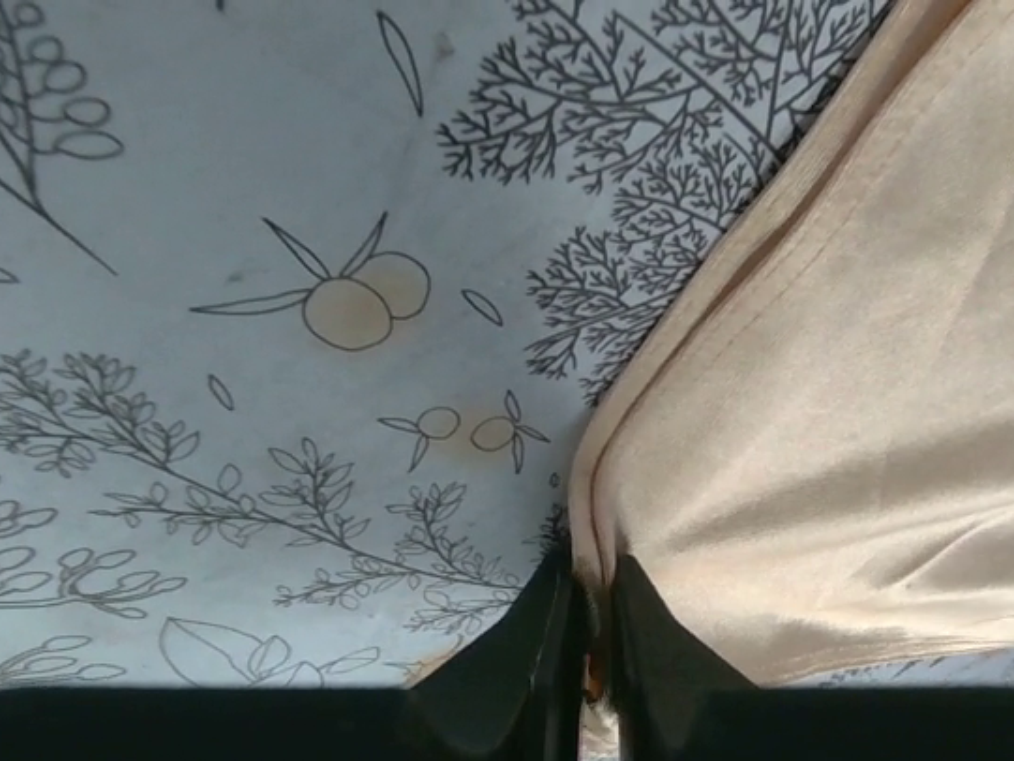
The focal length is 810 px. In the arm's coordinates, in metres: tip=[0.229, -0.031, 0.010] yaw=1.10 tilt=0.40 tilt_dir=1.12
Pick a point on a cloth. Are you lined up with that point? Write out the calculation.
Cloth: pixel (996, 417)
Where the gripper would land: (593, 559)
Gap right in the image ≈ 0.088 m
Gap up in the image ≈ 0.006 m
Image right, in the arm's axes = (cos(yaw), sin(yaw)) = (cos(1.10), sin(1.10)) = (0.454, 0.891)
Image up, in the arm's axes = (-sin(yaw), cos(yaw)) = (-0.891, 0.454)
Move = gap right * image right + gap up * image up = 0.088 * (0.454, 0.891) + 0.006 * (-0.891, 0.454) = (0.035, 0.081) m
Goal = tip + move = (0.229, -0.031) + (0.035, 0.081) = (0.264, 0.050) m
Length of the move = sqrt(0.035^2 + 0.081^2) = 0.088 m
Lined up (within 0.02 m)? 0.088 >= 0.02, so no
